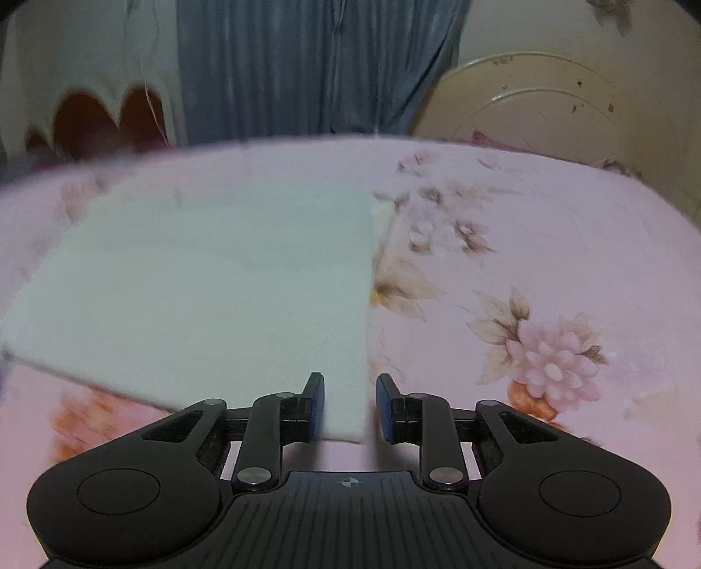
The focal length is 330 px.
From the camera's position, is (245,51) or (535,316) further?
(245,51)

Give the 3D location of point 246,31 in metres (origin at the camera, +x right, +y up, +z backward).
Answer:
(-0.472, 1.199, -1.022)

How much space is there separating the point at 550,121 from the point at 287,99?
4.297 ft

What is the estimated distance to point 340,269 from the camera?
0.29m

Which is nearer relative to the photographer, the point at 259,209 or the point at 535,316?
the point at 535,316

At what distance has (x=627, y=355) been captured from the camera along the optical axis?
214mm

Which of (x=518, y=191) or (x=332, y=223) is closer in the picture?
(x=332, y=223)

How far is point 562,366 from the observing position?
214mm

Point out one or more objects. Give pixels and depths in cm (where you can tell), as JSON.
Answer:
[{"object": "blue-grey curtain", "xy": [316, 65], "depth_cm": 115.9}, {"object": "cream round panel", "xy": [547, 104], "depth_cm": 119.2}, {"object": "white scalloped cloth", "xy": [88, 52]}]

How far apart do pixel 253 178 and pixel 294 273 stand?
9.27 inches

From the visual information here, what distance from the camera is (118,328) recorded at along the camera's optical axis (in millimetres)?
236

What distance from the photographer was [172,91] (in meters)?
1.19

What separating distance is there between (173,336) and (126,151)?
1.74m

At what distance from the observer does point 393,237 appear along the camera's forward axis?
1.087ft

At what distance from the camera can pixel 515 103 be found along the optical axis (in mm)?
1229

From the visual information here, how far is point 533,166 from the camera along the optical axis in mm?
524

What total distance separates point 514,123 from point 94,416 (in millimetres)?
1786

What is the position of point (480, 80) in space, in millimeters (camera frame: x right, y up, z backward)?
(598, 1031, -1184)
